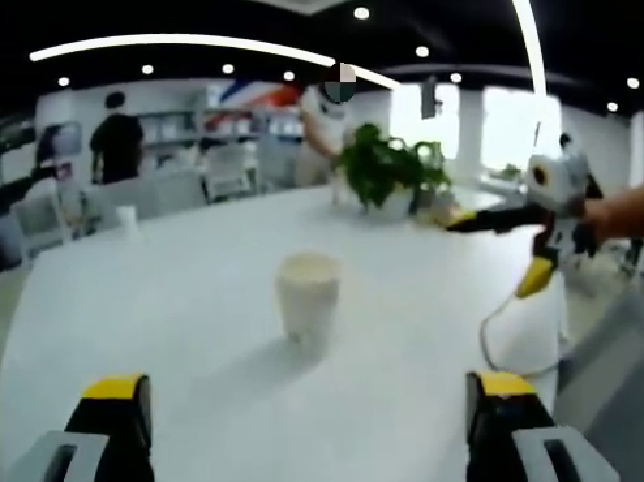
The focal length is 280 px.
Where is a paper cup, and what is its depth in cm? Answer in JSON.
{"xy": [307, 295], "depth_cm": 28.1}
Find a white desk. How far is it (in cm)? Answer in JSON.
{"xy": [181, 369], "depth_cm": 29.8}
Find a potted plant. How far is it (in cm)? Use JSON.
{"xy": [383, 167], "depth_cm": 77.3}
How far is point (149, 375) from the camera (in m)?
0.28
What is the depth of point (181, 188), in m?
1.04
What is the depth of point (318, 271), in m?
0.30
